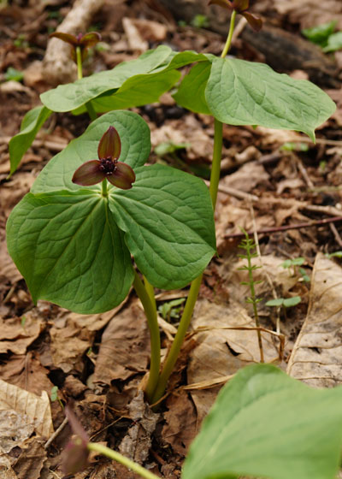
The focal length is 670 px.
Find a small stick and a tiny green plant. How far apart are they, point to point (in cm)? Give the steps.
Small stick: at (56, 434), depth ≈ 57.1 cm
Tiny green plant: at (252, 282), depth ≈ 57.5 cm
Difference across the image ≈ 21.3 cm
Depth difference = 57.5 − 57.1 = 0.4 cm
Total distance = √(difference across the image² + depth difference²) = √(21.3² + 0.4²) = 21.3 cm
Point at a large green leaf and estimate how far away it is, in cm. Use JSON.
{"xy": [124, 83], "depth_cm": 51.0}
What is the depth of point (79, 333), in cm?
66.7
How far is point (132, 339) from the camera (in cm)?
66.2
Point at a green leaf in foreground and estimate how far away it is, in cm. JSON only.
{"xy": [264, 97], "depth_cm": 52.0}
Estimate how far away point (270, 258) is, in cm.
70.7
